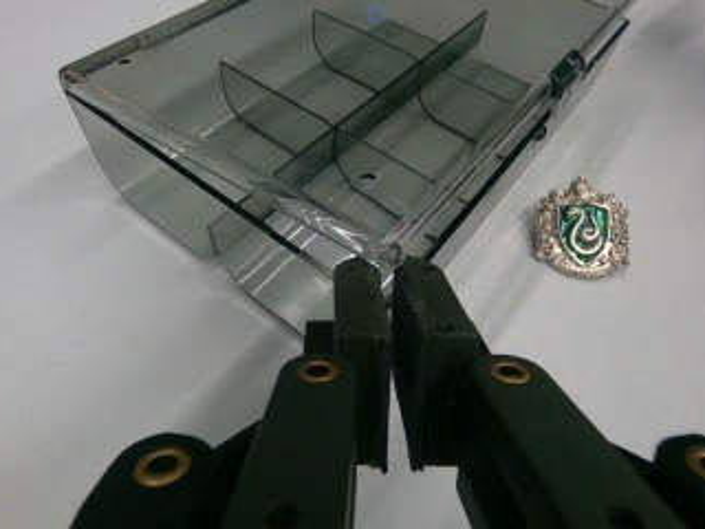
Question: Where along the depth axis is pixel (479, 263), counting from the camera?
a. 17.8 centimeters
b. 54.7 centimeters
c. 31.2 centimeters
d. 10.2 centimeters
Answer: a

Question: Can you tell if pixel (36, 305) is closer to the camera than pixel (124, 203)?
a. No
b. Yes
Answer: b

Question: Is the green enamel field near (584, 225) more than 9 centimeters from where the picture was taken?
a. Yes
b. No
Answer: a

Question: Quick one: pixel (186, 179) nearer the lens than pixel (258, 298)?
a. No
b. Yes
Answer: b

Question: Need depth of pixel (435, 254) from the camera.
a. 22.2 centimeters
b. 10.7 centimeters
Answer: b

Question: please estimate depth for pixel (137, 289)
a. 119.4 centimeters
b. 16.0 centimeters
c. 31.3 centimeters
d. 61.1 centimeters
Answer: b

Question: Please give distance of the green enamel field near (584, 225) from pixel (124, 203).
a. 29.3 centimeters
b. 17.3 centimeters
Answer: b

